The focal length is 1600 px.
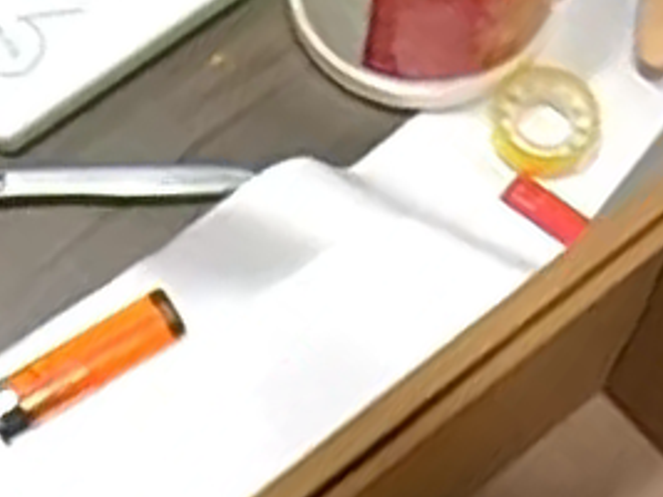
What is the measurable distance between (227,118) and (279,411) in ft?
0.41

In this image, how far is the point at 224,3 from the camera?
662 millimetres

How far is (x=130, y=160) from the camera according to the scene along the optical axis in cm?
65.7

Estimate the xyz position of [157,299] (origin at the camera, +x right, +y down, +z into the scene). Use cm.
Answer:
(-6.8, 2.0, 61.8)

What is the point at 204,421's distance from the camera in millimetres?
615

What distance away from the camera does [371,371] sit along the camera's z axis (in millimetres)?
618

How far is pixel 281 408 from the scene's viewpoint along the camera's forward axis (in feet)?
2.02

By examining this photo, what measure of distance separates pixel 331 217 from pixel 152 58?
0.11 metres

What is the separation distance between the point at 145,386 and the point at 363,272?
9.5 cm

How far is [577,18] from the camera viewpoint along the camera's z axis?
0.68 m

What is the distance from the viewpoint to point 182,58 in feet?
2.18

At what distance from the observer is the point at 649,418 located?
1.744 feet

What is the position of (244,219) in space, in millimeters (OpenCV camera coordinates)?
(-34, -11, 613)

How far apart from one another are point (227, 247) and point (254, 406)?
62 mm

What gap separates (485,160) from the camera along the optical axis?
65.2cm

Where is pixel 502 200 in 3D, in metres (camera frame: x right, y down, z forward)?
(0.069, -0.020, 0.651)

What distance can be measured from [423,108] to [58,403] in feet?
0.62
